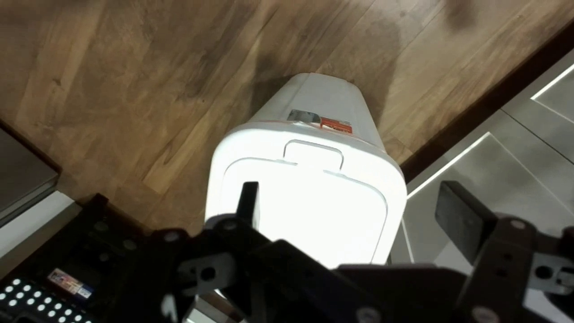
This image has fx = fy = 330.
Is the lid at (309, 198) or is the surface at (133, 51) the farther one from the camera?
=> The surface at (133, 51)
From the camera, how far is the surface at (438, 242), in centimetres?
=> 72.8 centimetres
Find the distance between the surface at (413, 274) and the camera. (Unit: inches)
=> 3.7 inches
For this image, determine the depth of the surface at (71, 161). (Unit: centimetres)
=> 131.7 centimetres
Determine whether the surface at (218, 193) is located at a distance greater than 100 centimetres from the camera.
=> No
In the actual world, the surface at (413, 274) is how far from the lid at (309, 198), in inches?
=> 16.6 inches
